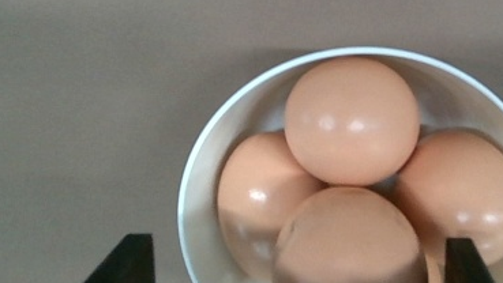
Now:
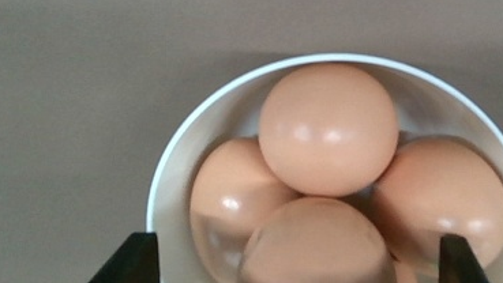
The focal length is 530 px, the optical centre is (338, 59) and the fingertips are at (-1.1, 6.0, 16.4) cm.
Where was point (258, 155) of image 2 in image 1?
[284, 148]
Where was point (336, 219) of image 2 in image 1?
[364, 207]
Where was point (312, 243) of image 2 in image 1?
[342, 231]
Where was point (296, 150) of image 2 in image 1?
[322, 141]
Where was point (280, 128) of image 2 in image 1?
[305, 120]
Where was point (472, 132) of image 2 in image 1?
[490, 124]
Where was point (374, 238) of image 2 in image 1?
[403, 224]
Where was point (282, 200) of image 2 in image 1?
[310, 191]
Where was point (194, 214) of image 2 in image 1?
[221, 207]
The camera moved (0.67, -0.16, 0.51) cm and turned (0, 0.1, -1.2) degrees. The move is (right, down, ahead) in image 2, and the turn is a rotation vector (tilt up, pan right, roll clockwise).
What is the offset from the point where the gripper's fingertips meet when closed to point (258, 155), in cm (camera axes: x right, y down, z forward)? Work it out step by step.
In image 1: (284, 148)
Lens distortion: small
Without the rotation = (284, 148) rotated by (0, -0.1, 1.2) degrees = (281, 147)
Parallax in x = 281 - 258 = 23 px
Pixels from centre = 281 - 338 = -57 px
Depth = (focal length * move right - pixels from centre * move ahead) / parallax = (530 * 0.67 - (-57) * 0.51) / 23 = (355.1 - (-29.07)) / 23 = 384.17 / 23 = 16.7 cm
Right of the camera = (x - centre x) * depth / focal length = (258 - 338) * 16.7 / 530 = -2.5 cm
Down from the camera = (y - centre y) * depth / focal length = (155 - 59) * 16.7 / 530 = 3.0 cm
From the fingertips = (right, down, depth) - fingertips = (-2.5, 3.0, 16.7) - (-1.1, 6.0, 16.4) = (-1.4, -3.0, 0.3) cm
Would the fingertips close on that exact spot? no
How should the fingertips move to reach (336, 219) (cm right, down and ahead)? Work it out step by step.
In image 1: (364, 207)
Lens distortion: small
Without the rotation = (364, 207) rotated by (0, -0.1, 1.2) degrees = (360, 207)
Parallax in x = 360 - 336 = 24 px
Pixels from centre = 360 - 338 = 22 px
Depth = (focal length * move right - pixels from centre * move ahead) / parallax = (530 * 0.67 - 22 * 0.51) / 24 = (355.1 - 11.22) / 24 = 343.88 / 24 = 14.3 cm
Right of the camera = (x - centre x) * depth / focal length = (336 - 338) * 14.3 / 530 = -0.1 cm
Down from the camera = (y - centre y) * depth / focal length = (219 - 59) * 14.3 / 530 = 4.3 cm
From the fingertips = (right, down, depth) - fingertips = (-0.1, 4.3, 14.3) - (-1.1, 6.0, 16.4) = (1.0, -1.7, -2.1) cm
Would the fingertips close on that exact spot? no
